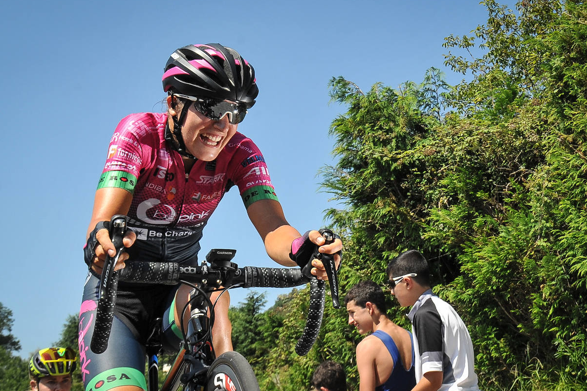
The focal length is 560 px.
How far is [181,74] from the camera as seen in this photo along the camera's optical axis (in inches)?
105

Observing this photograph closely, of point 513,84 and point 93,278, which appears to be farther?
point 513,84

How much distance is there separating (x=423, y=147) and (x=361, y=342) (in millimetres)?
5632

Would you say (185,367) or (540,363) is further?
(540,363)

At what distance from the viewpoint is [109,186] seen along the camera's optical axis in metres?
2.52

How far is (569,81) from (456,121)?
7.69ft

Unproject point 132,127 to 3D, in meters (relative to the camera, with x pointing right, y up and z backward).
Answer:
(-0.79, 0.33, -2.73)

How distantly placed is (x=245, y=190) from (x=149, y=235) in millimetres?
567

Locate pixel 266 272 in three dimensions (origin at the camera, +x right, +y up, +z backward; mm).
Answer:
(-118, -339, -2435)

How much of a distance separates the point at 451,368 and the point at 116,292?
248cm

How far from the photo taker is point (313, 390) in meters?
8.47

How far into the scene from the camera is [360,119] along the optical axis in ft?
32.4

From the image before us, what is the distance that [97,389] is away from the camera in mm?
2361

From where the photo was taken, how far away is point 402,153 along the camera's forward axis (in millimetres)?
9306

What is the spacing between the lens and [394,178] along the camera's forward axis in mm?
9409

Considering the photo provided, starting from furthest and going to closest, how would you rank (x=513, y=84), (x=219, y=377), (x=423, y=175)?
(x=513, y=84) → (x=423, y=175) → (x=219, y=377)

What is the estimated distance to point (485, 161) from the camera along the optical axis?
8.30 meters

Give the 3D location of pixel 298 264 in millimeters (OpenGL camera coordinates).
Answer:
(24, -308, -2493)

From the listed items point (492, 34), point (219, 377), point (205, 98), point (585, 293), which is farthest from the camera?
point (492, 34)

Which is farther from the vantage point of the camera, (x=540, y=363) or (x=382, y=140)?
(x=382, y=140)

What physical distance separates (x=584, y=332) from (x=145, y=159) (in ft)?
18.6

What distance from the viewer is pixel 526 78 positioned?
11964 millimetres

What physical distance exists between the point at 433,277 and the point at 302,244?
699 cm
